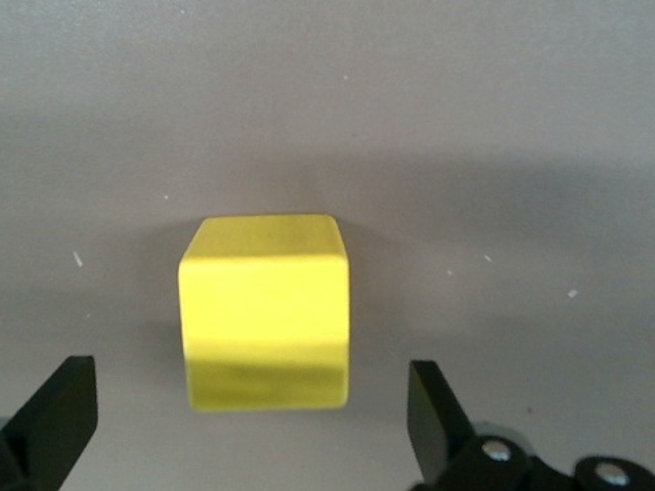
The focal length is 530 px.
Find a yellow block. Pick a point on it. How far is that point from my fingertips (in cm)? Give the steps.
Where the fingertips would meet: pixel (257, 373), depth ~ 16.4 cm
Yellow block: pixel (263, 279), depth ~ 15.8 cm
Forward = object depth - fingertip depth = 15.8 - 16.4 = -0.6 cm
Right of the fingertips ~ 0.2 cm
Down from the fingertips ~ -3.0 cm
Total distance = sqrt(forward**2 + right**2 + down**2) = sqrt((-0.6)**2 + 0.2**2 + (-3.0)**2) = 3.1 cm
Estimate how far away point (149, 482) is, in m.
0.23
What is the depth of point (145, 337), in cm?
21.4
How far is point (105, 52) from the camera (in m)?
0.19
